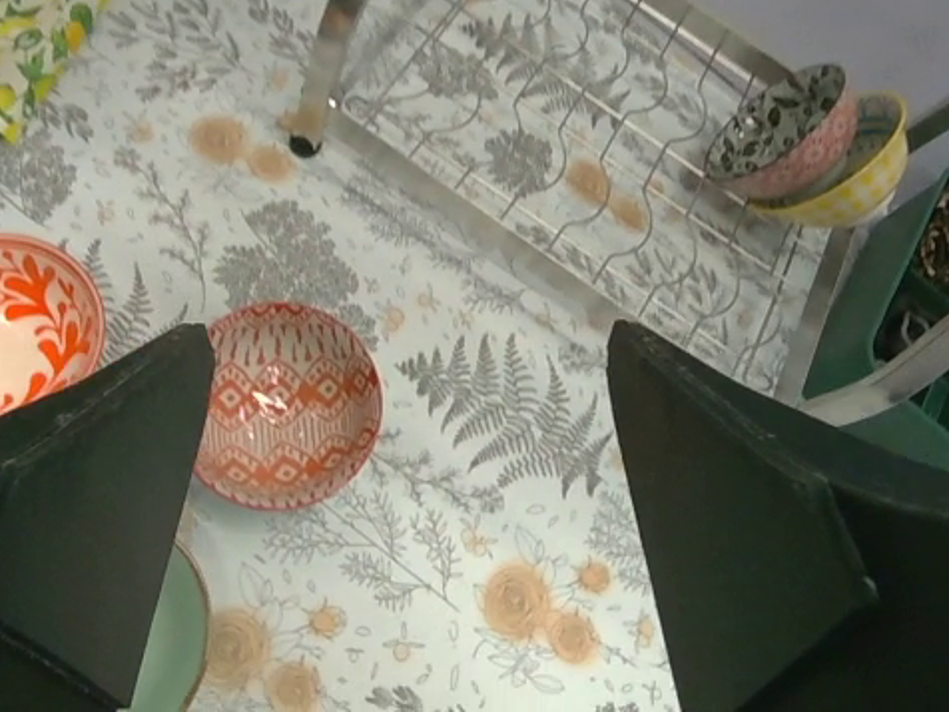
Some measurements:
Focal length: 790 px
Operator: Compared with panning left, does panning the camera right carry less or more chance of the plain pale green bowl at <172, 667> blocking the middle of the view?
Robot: Less
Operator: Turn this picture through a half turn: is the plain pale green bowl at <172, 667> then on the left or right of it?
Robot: Right
